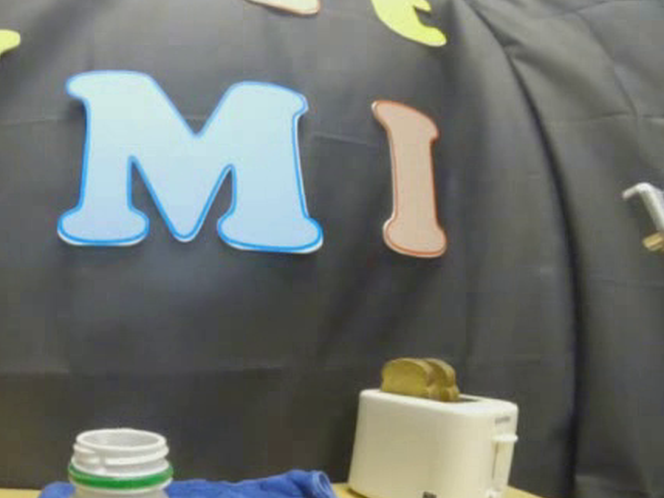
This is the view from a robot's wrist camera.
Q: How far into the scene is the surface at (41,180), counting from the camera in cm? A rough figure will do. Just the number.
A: 61
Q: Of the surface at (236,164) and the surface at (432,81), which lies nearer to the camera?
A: surface at (236,164)
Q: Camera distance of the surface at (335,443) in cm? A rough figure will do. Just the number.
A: 70
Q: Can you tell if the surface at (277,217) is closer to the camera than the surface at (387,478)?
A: no
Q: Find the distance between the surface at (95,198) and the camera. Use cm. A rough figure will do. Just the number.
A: 63
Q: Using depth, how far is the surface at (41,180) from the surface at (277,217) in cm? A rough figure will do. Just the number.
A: 35
